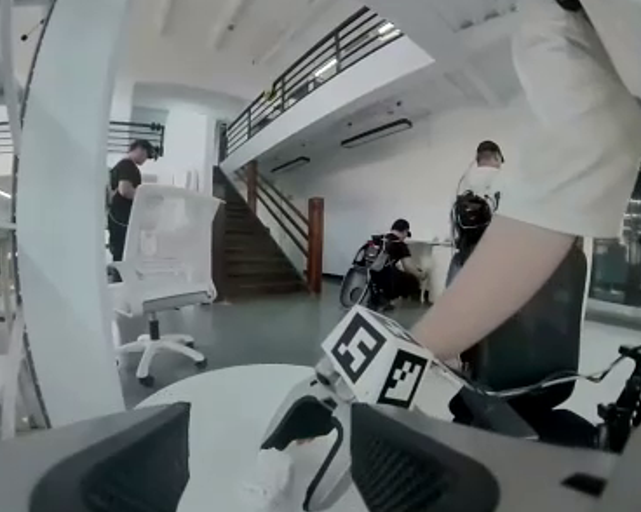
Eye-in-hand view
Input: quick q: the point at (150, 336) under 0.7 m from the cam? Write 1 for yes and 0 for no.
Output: 0
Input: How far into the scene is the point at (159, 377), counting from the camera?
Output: 1011 mm.
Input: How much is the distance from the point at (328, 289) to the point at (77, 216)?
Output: 3326 mm.
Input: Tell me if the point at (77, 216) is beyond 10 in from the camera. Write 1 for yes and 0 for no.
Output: 1
